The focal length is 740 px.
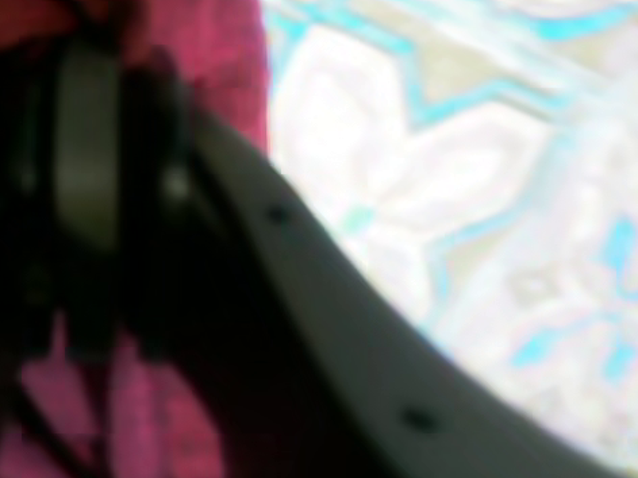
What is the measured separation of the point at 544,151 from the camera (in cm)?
17.1

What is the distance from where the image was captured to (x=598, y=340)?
216mm

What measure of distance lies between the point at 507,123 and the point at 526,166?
0.043ft

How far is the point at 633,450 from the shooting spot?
253 millimetres

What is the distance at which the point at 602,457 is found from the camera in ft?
0.811

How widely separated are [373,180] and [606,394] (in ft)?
0.373

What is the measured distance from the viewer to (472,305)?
0.185m

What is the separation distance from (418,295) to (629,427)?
10.2cm

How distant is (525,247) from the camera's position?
0.601ft

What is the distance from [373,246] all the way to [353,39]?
0.046m

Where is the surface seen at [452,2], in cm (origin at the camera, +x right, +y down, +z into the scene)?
(2.3, -4.2, 13.9)

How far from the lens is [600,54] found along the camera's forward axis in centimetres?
16.4

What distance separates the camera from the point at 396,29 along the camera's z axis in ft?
0.445

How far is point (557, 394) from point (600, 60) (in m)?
0.092

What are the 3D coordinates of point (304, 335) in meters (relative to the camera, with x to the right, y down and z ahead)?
(-0.002, 0.008, 0.069)

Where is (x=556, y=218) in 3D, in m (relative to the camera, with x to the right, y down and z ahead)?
(0.049, -0.006, 0.183)

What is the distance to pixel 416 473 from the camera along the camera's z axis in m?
0.059
